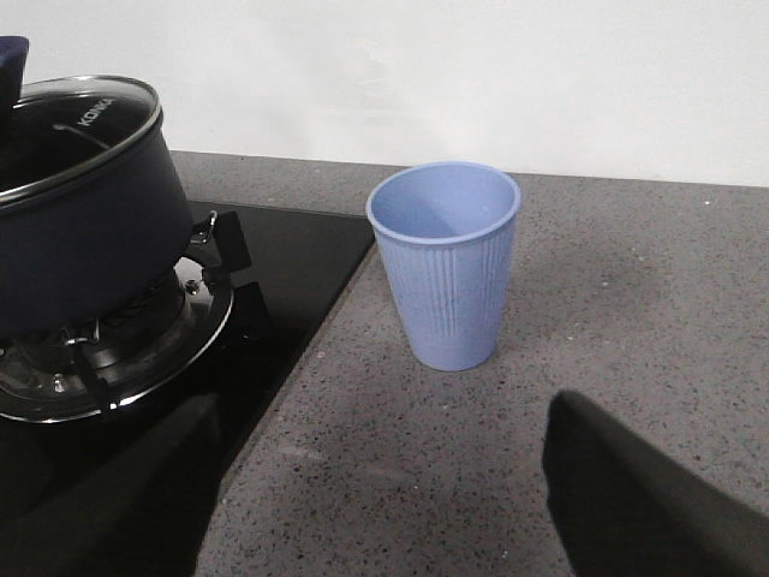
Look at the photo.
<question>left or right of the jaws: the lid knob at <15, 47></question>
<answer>left</answer>
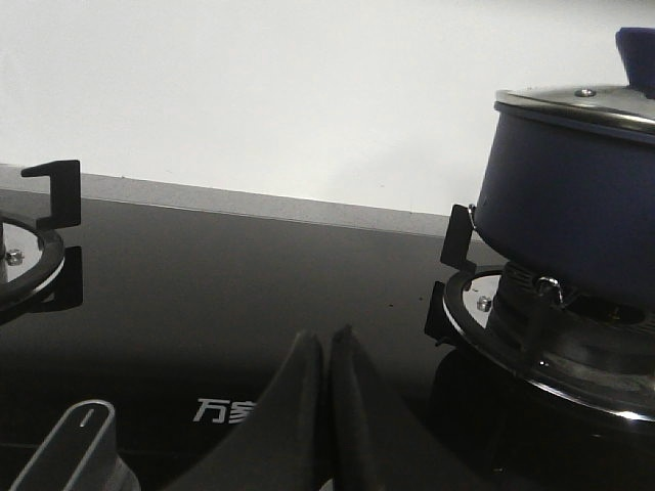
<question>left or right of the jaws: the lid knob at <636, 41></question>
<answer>right</answer>
